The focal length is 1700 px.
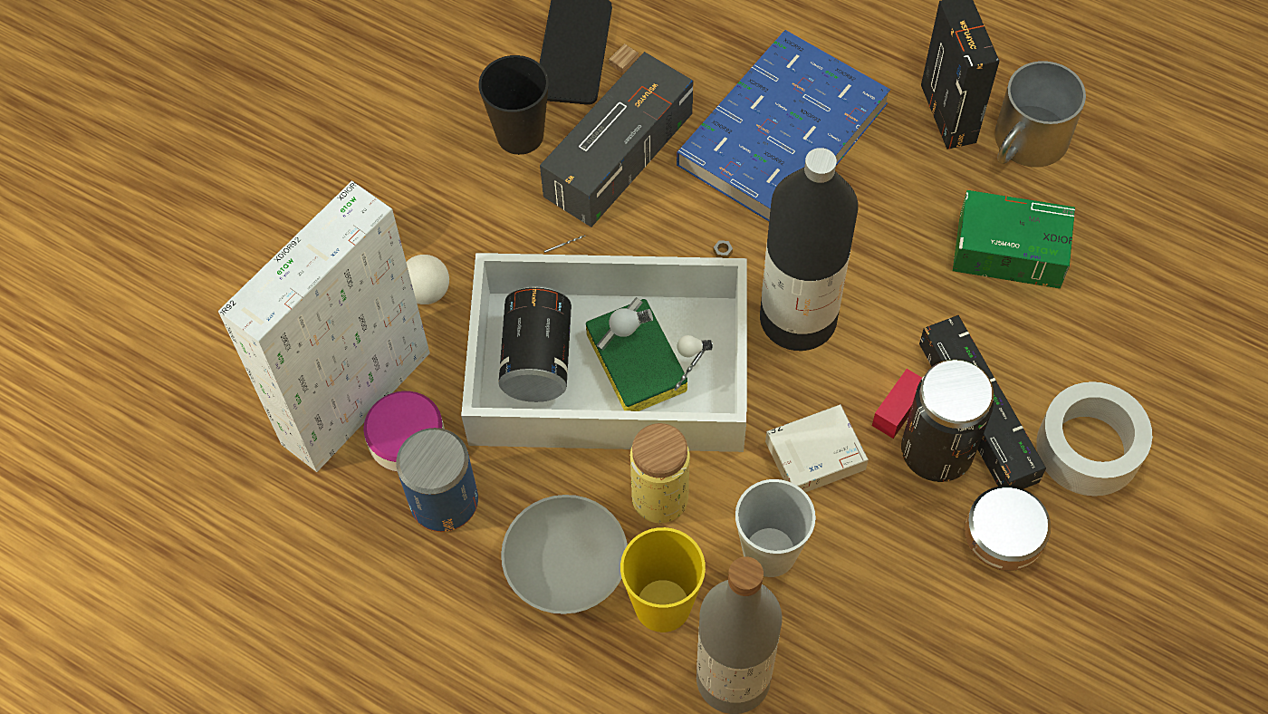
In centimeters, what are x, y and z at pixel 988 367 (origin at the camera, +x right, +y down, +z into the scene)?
(38.5, 1.1, 184.7)

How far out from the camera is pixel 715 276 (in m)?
1.891

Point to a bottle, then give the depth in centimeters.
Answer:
(737, 640), 153.4 centimeters

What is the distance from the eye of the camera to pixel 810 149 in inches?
78.59

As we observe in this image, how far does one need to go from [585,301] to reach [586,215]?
106mm

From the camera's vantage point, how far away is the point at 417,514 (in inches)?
70.19

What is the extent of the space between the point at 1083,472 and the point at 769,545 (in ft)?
1.106

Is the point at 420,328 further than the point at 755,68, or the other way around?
the point at 755,68

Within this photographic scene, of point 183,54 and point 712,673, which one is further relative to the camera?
point 183,54

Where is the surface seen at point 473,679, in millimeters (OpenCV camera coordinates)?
(-164, 329, 1733)

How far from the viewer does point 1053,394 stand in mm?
1873

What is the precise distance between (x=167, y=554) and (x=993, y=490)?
0.875m

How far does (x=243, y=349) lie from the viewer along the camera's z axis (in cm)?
164.2

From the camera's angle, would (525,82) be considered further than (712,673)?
Yes

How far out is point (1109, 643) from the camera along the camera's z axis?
1.740 m

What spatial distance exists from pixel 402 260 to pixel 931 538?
62.6 centimetres

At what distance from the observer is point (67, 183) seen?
2.024 meters

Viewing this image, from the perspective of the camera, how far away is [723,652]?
5.086 ft
